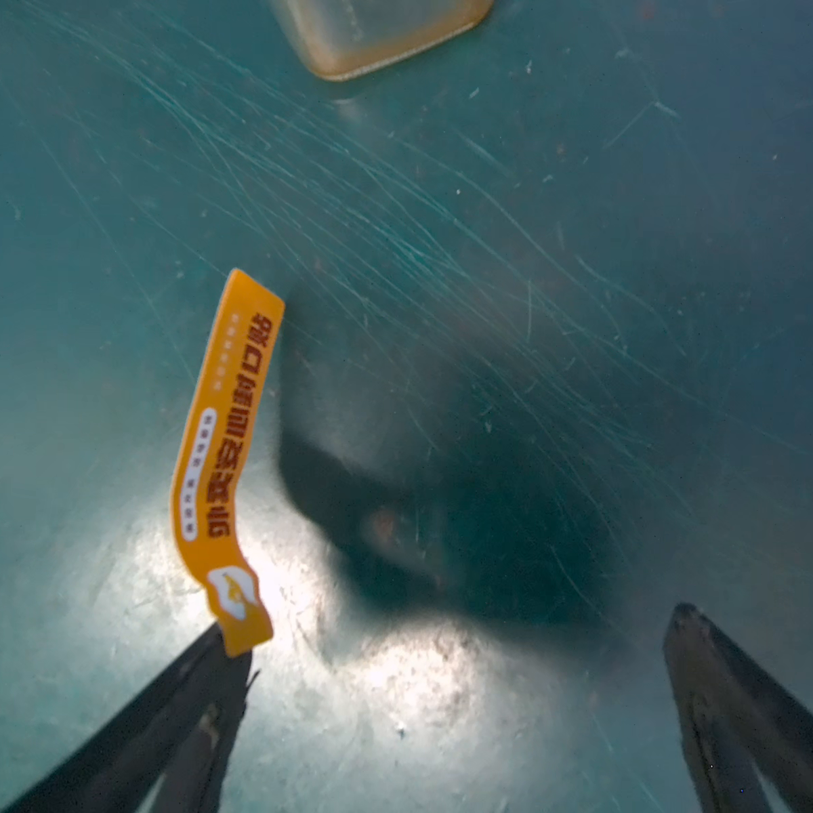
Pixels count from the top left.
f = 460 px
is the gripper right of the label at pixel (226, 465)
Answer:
yes
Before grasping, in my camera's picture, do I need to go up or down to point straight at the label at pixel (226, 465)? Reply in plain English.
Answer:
In this camera frame, the fingers aim at the label at pixel (226, 465) once they move up.
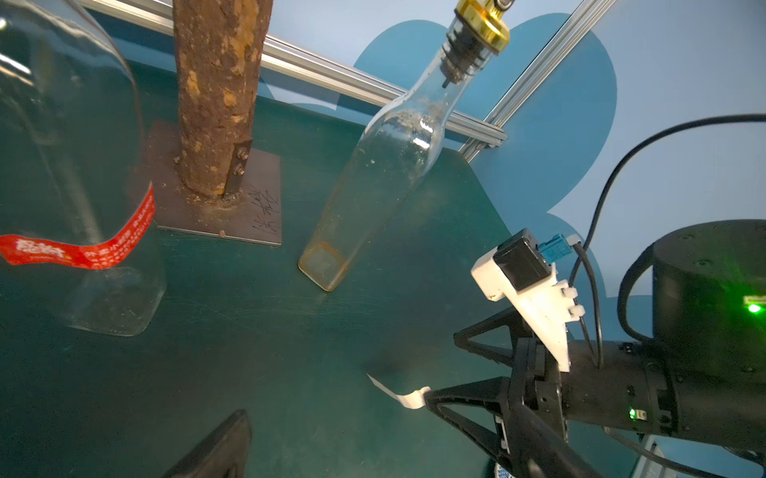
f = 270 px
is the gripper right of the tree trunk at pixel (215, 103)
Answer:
yes
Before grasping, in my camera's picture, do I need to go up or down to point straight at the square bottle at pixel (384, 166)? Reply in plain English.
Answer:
In this camera frame, the fingers aim at the square bottle at pixel (384, 166) once they move up.
